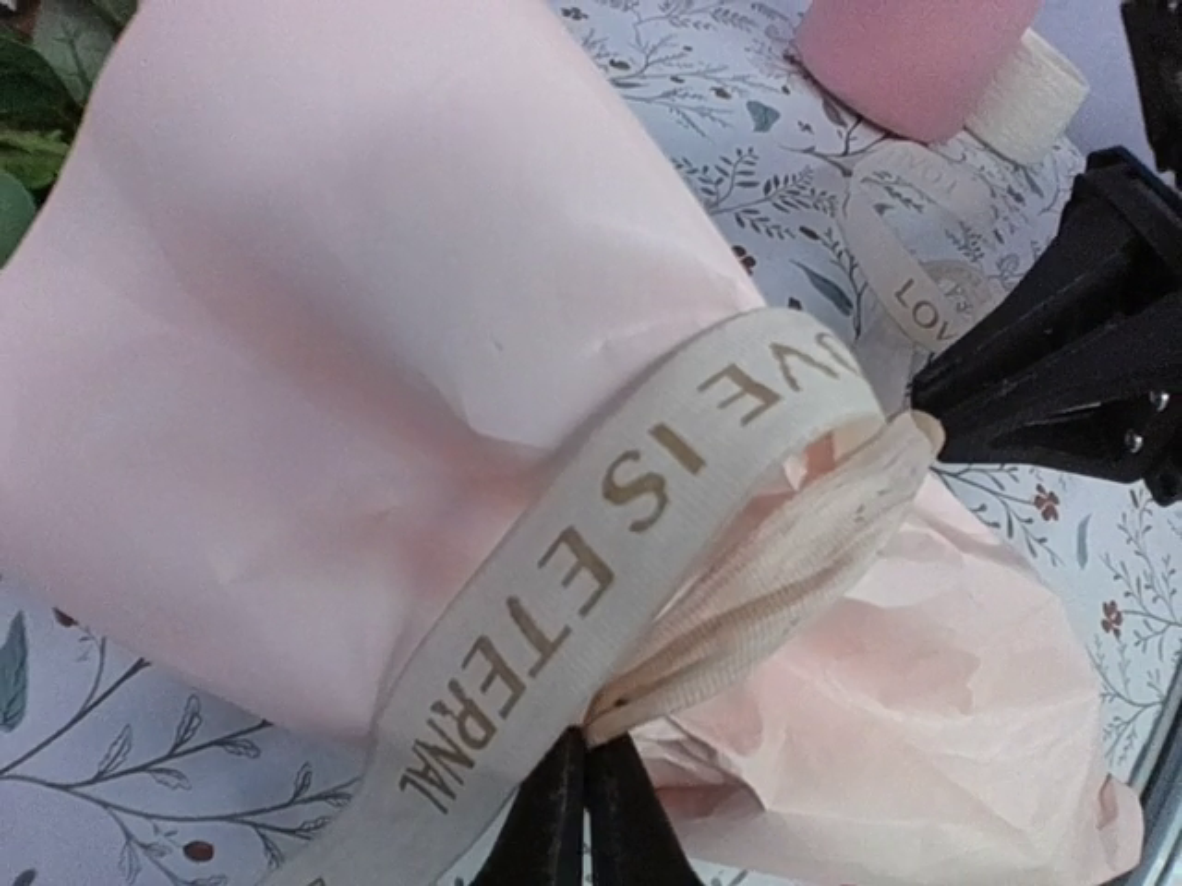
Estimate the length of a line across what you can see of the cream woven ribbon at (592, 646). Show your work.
Physical size ≈ 3.3 cm
Edges: (496, 550), (659, 713)
Apparent size = √((659 - 496)² + (713 - 550)²) = 231 px
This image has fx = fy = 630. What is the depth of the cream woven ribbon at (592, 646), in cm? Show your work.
Distance = focal length · physical size / apparent size = 630 · 3.3 / 231 = 9.0 cm
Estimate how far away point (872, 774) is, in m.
0.106
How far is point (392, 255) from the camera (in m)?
0.081
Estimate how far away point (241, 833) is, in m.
0.114
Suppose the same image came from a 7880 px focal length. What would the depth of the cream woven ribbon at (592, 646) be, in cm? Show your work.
Distance = focal length · physical size / apparent size = 7880 · 3.3 / 231 = 112.6 cm
